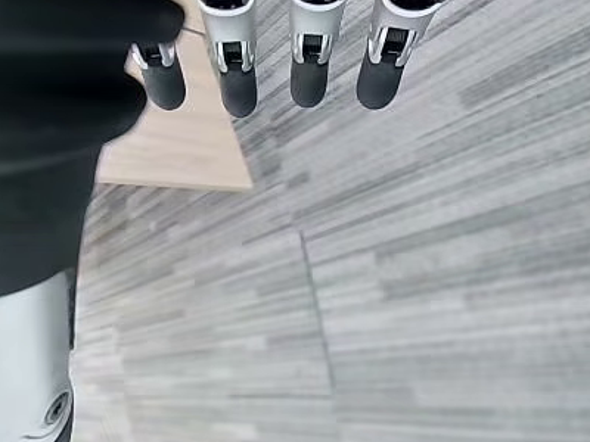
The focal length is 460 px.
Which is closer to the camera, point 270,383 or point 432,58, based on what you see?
point 432,58

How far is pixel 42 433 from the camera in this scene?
0.241 ft

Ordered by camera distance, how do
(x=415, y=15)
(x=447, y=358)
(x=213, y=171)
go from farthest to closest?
1. (x=213, y=171)
2. (x=447, y=358)
3. (x=415, y=15)

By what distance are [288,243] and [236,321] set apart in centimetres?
24.9

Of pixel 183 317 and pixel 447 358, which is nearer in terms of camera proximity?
pixel 447 358

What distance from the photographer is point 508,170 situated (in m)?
0.66

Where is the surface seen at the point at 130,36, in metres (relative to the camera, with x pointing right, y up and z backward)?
(-0.023, 0.026, -0.062)

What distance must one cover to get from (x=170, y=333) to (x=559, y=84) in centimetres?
103.8

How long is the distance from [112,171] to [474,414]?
654mm

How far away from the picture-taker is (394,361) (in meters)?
0.79

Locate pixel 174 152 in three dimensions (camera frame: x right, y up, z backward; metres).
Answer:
(-0.228, 0.130, -0.855)

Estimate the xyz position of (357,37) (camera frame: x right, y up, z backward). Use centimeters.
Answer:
(10.3, 31.1, -80.4)

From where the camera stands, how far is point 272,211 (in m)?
0.96

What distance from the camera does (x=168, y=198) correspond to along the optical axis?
4.080 ft

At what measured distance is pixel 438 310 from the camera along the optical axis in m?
0.73

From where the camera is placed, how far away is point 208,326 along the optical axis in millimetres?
1129

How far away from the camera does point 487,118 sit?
669 millimetres

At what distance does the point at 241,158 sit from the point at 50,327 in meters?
0.92

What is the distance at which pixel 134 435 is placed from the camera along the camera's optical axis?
1415 millimetres

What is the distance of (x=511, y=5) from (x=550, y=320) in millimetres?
401

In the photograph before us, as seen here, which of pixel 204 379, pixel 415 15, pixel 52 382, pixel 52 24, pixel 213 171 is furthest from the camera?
pixel 204 379

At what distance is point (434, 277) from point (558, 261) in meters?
0.16

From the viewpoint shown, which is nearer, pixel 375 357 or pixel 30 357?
pixel 30 357
